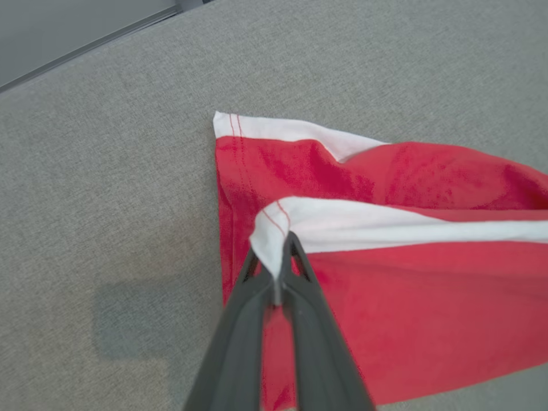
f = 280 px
Query: Tell me the distance from the viewpoint to the spot at pixel column 24, row 216.
a. 51 cm b. 18 cm c. 31 cm
Result: b
Query: Find the distance between the spot at pixel column 483, row 93 and the camera.
a. 21 cm b. 11 cm
Result: a
Query: depth from camera for the spot at pixel column 15, row 274
a. 37 cm b. 17 cm
Result: b
Query: Could you estimate how far the spot at pixel column 100, row 342 is from the camera?
a. 18 cm b. 5 cm c. 10 cm d. 3 cm
Result: a
Query: Which is the more distant of the spot at pixel column 168, row 72 and the spot at pixel column 8, row 214?
a. the spot at pixel column 8, row 214 b. the spot at pixel column 168, row 72
Result: b
Query: Along the viewing direction, how far away is the spot at pixel column 283, row 91?
a. 23 cm b. 13 cm
Result: a
Query: Calculate the distance from the spot at pixel column 283, row 91 to the spot at pixel column 100, row 342.
a. 22 cm b. 41 cm
Result: a
